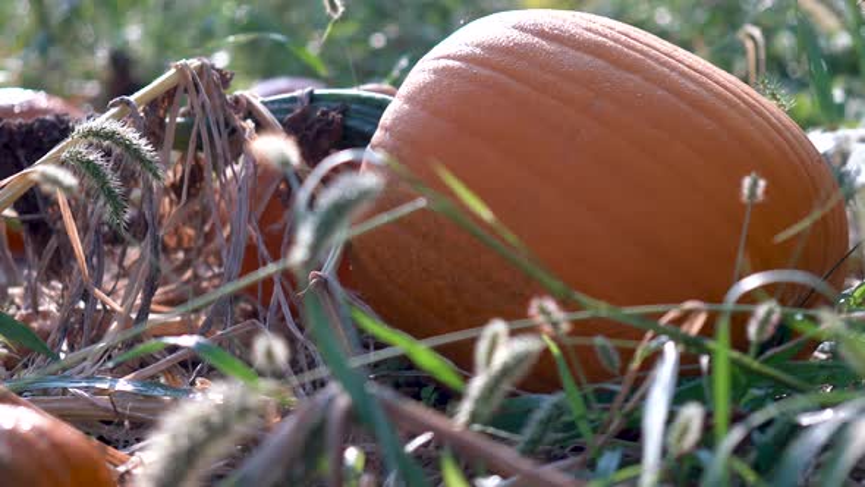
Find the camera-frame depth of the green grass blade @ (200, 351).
The estimated depth of the green grass blade @ (200, 351) from the camera is 3.7 ft.
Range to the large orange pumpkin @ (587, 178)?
The range from the camera to the large orange pumpkin @ (587, 178) is 4.2 ft.
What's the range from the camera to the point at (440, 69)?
In camera coordinates, the point at (440, 69) has a depth of 4.5 ft.
